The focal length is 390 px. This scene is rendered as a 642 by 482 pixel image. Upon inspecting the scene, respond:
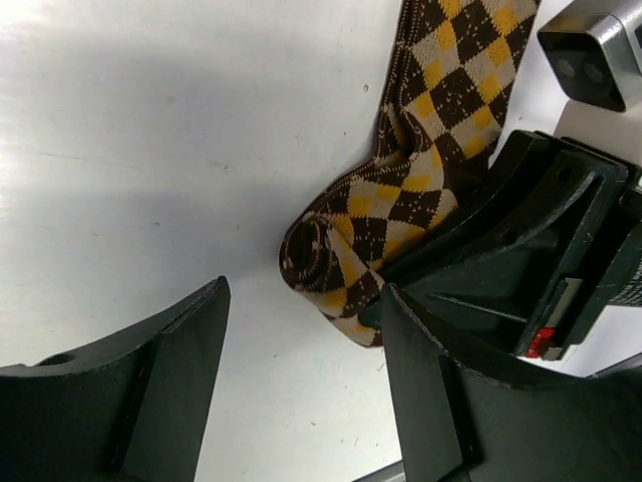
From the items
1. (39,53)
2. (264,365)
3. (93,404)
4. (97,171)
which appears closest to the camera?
(93,404)

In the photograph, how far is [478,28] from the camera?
192 mm

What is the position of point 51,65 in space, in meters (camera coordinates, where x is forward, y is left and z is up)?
(0.123, 0.085, 0.056)

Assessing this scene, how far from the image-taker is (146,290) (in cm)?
16.7

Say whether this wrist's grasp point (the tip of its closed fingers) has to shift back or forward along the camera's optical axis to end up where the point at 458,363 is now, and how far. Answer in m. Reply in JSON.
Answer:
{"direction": "back", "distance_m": 0.074}

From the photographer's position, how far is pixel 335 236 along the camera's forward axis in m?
0.18

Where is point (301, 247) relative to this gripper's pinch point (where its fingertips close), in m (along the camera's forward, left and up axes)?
(0.032, 0.002, 0.016)

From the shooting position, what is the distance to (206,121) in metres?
0.15

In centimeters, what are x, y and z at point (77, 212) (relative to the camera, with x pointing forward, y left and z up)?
(14.2, 8.8, 1.1)

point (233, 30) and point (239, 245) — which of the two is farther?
point (239, 245)

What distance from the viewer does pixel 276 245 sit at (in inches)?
7.52

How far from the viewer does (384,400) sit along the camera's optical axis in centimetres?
28.7

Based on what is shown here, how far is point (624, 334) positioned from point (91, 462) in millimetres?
642

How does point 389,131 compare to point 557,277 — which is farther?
point 389,131

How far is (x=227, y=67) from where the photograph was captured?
150mm

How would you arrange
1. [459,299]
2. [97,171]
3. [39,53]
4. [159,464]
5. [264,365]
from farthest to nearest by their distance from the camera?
[264,365]
[459,299]
[97,171]
[39,53]
[159,464]

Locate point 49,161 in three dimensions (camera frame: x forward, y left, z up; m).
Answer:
(0.132, 0.092, 0.028)

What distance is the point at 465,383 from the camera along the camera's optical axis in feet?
0.21

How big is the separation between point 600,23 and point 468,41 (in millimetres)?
58

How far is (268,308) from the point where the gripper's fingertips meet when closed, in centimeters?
5.9

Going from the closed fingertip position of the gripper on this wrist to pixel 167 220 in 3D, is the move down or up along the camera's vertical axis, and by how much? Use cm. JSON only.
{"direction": "up", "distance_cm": 2.7}

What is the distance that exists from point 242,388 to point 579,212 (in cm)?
18.3

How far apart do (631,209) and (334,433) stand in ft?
0.72

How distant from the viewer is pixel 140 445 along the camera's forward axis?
0.258 feet

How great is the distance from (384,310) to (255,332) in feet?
0.28

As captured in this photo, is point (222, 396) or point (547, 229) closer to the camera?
point (547, 229)

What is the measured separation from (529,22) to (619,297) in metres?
0.15
